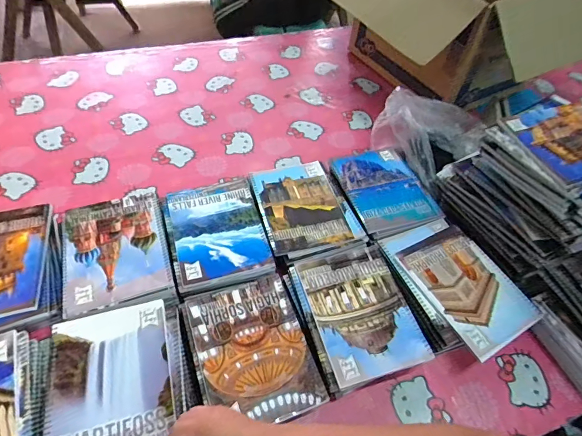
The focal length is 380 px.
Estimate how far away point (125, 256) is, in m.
0.603
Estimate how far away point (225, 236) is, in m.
0.643
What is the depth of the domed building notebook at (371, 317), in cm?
58.5
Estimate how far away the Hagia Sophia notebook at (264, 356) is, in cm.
53.2
